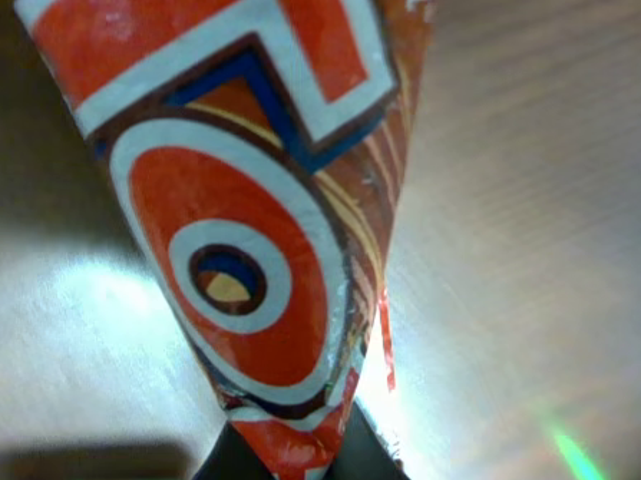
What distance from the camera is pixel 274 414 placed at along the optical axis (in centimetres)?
6.0

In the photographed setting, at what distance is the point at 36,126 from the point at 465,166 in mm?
84

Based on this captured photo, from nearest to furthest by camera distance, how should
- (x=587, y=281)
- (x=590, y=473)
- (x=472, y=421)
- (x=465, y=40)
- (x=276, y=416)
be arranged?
1. (x=276, y=416)
2. (x=465, y=40)
3. (x=587, y=281)
4. (x=472, y=421)
5. (x=590, y=473)

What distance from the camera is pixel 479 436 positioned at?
7.52 inches

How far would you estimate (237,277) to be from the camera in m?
0.05

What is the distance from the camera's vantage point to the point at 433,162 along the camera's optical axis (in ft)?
0.33

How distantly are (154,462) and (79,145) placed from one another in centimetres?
9.8

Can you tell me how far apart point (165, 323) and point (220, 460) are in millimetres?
49

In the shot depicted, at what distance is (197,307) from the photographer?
5.6cm

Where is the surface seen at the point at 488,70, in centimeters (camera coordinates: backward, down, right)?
(-9.2, -3.3, 3.2)

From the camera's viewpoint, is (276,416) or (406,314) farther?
(406,314)

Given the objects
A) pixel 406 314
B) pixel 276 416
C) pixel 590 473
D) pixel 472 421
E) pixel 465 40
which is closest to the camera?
pixel 276 416

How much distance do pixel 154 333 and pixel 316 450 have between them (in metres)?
0.06

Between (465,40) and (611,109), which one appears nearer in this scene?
(465,40)

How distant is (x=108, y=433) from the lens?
11.7 cm

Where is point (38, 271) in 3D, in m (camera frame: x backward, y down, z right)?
(-0.084, 0.006, -0.053)

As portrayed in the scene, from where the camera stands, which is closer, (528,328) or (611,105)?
(611,105)

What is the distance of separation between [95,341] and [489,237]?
0.319ft

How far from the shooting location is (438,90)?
0.09 meters

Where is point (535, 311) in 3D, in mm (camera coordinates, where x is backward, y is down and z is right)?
(-149, 22, 66)

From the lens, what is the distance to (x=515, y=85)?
0.315ft

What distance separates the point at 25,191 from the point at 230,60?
0.05m

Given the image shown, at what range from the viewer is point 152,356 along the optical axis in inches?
4.19
